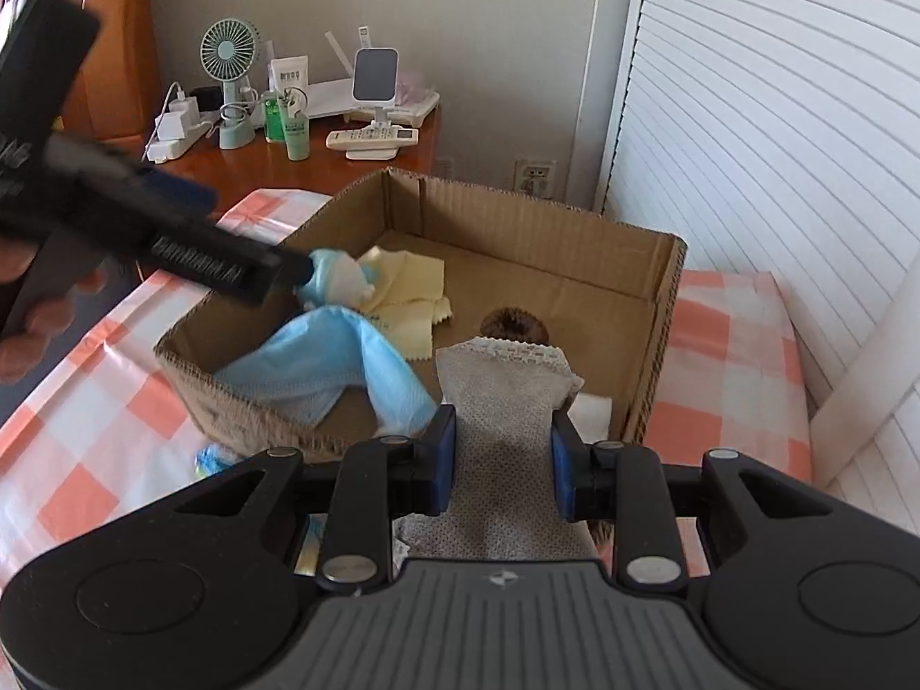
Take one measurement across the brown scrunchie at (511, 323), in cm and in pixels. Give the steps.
Actual span: about 4.2 cm
Opposite edges: (483, 319), (546, 328)
Span in the image = sqrt((546 - 483)^2 + (328 - 319)^2) = 64 px
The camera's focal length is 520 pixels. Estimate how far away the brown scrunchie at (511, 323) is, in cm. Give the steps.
Distance = focal length * actual span / span in the image = 520 * 4.2 / 64 = 34.1 cm
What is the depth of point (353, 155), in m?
0.698
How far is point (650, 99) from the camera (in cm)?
75.3
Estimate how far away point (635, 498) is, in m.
0.082
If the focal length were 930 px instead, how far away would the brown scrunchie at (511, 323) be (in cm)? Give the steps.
Distance = focal length * actual span / span in the image = 930 * 4.2 / 64 = 61.0 cm
